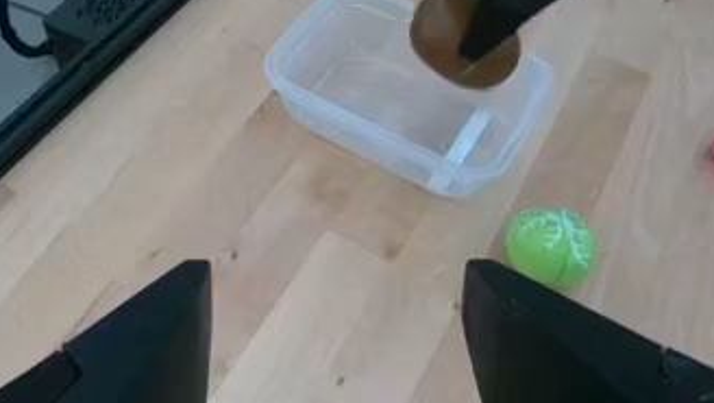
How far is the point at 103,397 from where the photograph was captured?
2.46 inches

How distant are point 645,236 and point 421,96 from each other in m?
0.176

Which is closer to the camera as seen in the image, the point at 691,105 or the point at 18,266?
the point at 18,266

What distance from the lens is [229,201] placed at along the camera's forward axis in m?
0.457

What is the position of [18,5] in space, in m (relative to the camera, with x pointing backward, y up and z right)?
(-1.676, 0.494, -0.855)

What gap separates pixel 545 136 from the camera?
0.512 meters

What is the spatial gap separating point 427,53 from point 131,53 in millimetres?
241

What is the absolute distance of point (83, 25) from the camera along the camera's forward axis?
90.1cm

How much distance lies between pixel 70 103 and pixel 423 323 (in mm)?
287

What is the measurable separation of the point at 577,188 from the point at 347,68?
184mm

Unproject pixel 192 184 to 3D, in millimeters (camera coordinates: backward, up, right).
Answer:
(-462, 12, -110)

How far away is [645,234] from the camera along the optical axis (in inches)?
18.67

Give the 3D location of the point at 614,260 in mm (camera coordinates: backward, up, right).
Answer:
(-460, -36, 159)

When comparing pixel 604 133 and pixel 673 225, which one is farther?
pixel 604 133

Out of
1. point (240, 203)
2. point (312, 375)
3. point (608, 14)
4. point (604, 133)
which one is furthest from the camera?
point (608, 14)

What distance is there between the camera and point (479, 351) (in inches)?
4.02

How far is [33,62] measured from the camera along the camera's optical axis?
1.590 m

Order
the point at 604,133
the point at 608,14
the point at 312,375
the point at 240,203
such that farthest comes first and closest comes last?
the point at 608,14, the point at 604,133, the point at 240,203, the point at 312,375

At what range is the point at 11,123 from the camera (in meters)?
0.458

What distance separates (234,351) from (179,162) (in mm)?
141

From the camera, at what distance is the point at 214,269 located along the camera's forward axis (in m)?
0.429

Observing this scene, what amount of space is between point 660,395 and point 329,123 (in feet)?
1.301

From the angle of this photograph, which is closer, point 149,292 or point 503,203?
point 149,292
